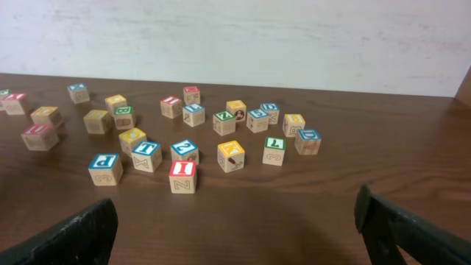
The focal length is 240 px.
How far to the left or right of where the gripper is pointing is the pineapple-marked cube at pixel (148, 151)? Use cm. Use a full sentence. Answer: Laterally, the pineapple-marked cube at pixel (148, 151) lies away from the gripper tips by 11.7 centimeters to the left.
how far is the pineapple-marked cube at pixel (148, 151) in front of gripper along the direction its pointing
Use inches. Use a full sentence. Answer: Looking down the gripper's axis, the fingertips are behind the pineapple-marked cube at pixel (148, 151) by 8.3 inches.
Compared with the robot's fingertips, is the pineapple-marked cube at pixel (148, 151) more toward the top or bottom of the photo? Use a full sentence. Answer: The pineapple-marked cube at pixel (148, 151) is nearer the top of the photo than the robot's fingertips.
